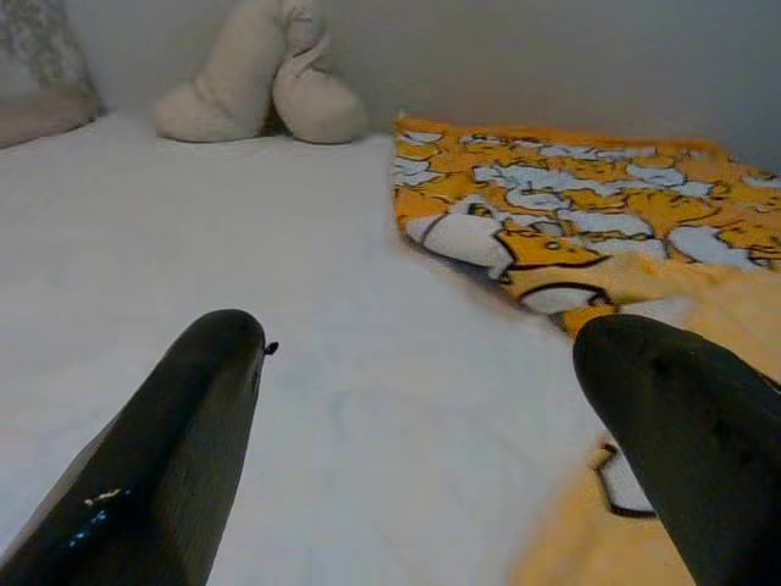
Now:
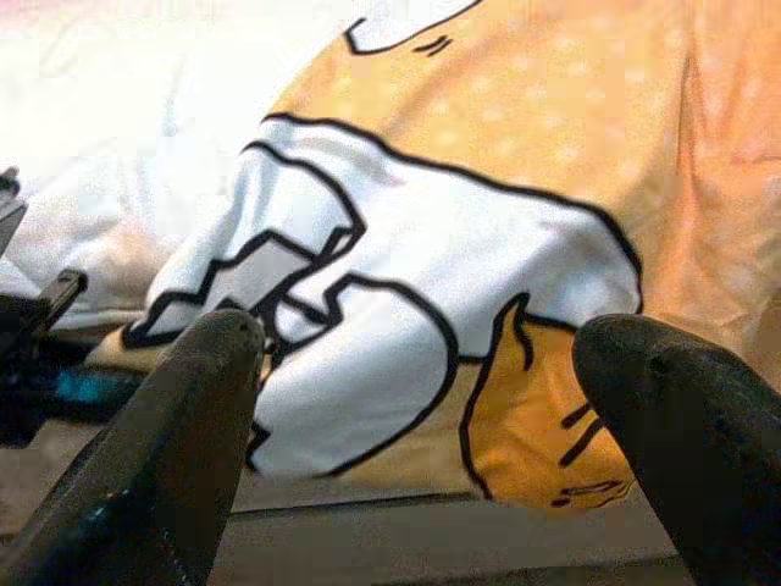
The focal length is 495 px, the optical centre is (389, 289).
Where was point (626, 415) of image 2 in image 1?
on the gripper
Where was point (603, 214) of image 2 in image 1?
out of view
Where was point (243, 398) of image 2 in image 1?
on the gripper
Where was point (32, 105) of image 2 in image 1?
out of view
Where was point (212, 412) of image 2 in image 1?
on the gripper
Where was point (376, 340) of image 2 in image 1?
out of view
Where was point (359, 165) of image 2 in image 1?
out of view
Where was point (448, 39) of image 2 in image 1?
out of view
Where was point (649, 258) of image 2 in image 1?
out of view
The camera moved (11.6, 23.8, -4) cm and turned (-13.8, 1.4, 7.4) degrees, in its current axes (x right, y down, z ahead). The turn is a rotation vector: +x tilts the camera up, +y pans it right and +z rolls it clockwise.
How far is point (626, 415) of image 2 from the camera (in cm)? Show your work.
Same point in image 1: it moves with the camera, so can't triangulate
Depth ≈ 8.7 cm
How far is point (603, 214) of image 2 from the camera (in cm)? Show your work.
Same point in image 1: out of view, so can't triangulate
Depth ≈ 23.8 cm
